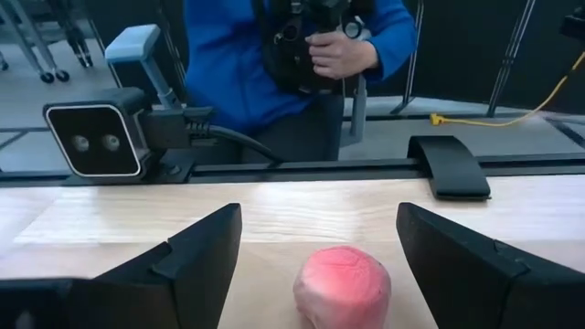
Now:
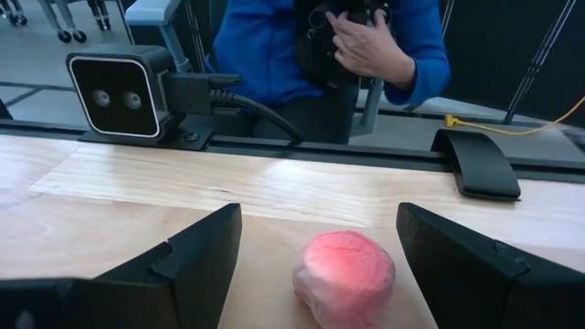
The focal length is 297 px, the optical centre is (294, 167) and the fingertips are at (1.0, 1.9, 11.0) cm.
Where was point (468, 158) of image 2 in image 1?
[439, 162]
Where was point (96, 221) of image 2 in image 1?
[84, 265]
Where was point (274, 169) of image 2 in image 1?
[256, 193]
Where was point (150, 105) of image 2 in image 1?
[128, 145]
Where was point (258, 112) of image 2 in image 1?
[235, 140]
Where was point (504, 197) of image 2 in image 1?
[475, 197]
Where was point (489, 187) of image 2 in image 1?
[460, 189]
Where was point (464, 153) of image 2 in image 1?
[435, 157]
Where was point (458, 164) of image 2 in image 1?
[430, 169]
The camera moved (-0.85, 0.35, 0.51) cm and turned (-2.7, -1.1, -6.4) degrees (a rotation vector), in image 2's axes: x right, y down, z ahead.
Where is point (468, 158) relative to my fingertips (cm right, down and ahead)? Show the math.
In image 1: (439, 162)
Lens distortion: small
Without the rotation = (439, 162) rotated by (2.7, 1.1, 6.4) degrees = (447, 165)
Disparity in x = 447 - 468 = -21 px
Pixels from centre = 447 - 294 = 153 px
Depth = (focal length * move right - pixels from centre * move ahead) / disparity = (297 * (-0.85) - 153 * 0.51) / (-21) = (-252.45 - 78.03) / (-21) = -330.48 / (-21) = 15.7 cm
Right of the camera = (x - centre x) * depth / focal length = (468 - 294) * 15.7 / 297 = 9.2 cm
Down from the camera = (y - centre y) * depth / focal length = (158 - 167) * 15.7 / 297 = -0.5 cm
Offset = (right, down, depth) - fingertips = (9.2, -0.5, 15.7) - (1.0, 1.9, 11.0) = (8.2, -2.4, 4.7) cm
If I closed now, would that point be between the fingertips? no
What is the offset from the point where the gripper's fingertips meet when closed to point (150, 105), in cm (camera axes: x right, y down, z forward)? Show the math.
In image 1: (128, 145)
Lens distortion: small, but there's too little parallax to triangulate reliably
Estimated depth: about 15.5 cm
Right of the camera = (x - centre x) * depth / focal length = (150 - 294) * 15.5 / 297 = -7.5 cm
Down from the camera = (y - centre y) * depth / focal length = (105 - 167) * 15.5 / 297 = -3.2 cm
Offset = (right, down, depth) - fingertips = (-7.5, -3.2, 15.5) - (1.0, 1.9, 11.0) = (-8.5, -5.1, 4.5) cm
If I closed now, would that point be between the fingertips? no
